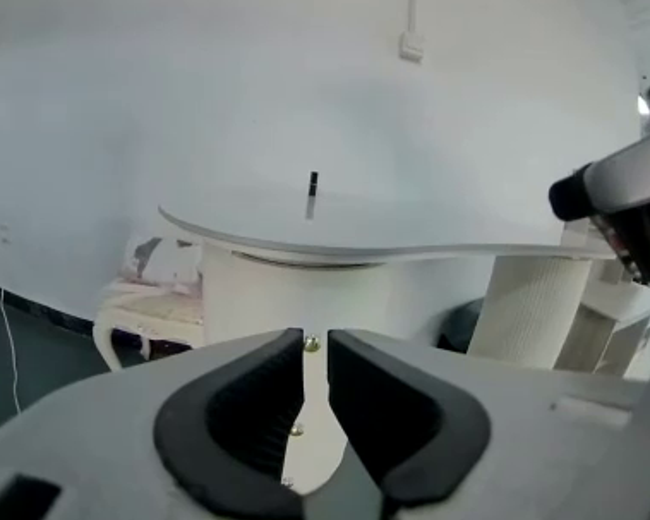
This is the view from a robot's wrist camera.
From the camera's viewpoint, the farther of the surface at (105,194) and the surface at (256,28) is the surface at (105,194).
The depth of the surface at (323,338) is 0.409 m.
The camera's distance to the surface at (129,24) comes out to 0.546 m.
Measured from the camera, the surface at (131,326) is 0.656 m away.
